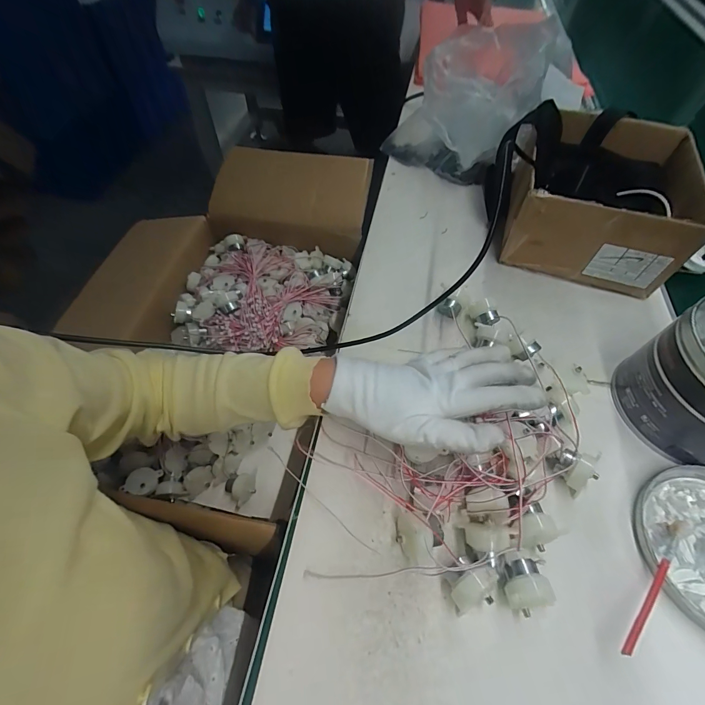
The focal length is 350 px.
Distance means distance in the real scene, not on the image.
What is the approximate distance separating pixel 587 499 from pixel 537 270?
281 millimetres

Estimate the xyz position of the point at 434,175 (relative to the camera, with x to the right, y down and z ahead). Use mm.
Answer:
(134, -286, 574)

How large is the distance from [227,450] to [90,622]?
0.847ft

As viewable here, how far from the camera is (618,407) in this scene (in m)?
0.346

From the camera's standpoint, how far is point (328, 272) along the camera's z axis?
0.582 meters

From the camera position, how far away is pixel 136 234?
1.920ft

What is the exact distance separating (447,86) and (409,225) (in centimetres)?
21.4

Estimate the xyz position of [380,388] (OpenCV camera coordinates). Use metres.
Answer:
(0.023, 0.029, 0.284)

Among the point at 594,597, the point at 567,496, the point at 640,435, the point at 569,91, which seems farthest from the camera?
the point at 569,91

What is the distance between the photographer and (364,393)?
281 millimetres

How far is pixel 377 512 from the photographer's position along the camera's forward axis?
0.293 m

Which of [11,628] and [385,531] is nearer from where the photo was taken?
[11,628]

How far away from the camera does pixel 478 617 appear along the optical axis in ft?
0.833

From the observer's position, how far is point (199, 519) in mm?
365

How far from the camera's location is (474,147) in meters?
0.518

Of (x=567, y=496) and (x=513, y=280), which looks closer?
(x=567, y=496)

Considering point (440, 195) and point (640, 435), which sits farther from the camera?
point (440, 195)

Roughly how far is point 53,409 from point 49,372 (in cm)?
3.1

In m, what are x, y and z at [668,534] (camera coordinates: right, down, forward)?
(0.262, 0.150, 0.283)

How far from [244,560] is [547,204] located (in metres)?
0.552

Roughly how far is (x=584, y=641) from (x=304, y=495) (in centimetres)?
23.1

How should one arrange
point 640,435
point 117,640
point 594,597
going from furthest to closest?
point 640,435 > point 594,597 > point 117,640

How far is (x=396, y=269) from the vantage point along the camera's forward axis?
0.448 metres
